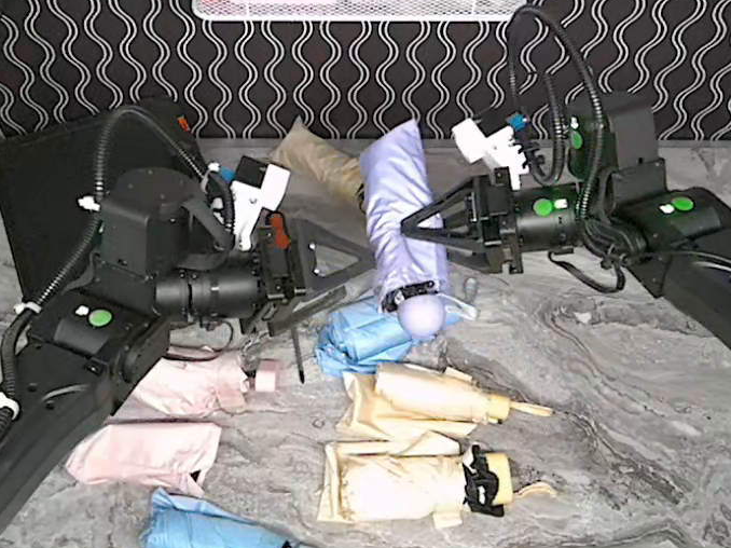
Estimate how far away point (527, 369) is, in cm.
99.6
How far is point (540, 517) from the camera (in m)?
0.88
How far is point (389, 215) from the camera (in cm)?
72.7
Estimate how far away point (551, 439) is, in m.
0.94
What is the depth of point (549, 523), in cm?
87.1
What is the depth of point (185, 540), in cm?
81.2
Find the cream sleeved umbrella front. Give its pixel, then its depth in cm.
(402, 400), 91.9 cm
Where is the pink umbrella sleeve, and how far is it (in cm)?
(166, 455), 87.4 cm
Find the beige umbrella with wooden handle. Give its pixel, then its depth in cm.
(368, 481), 85.8 cm
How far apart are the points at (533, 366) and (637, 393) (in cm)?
12.6
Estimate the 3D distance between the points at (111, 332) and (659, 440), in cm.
66.8
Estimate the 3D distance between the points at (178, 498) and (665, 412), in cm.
57.4
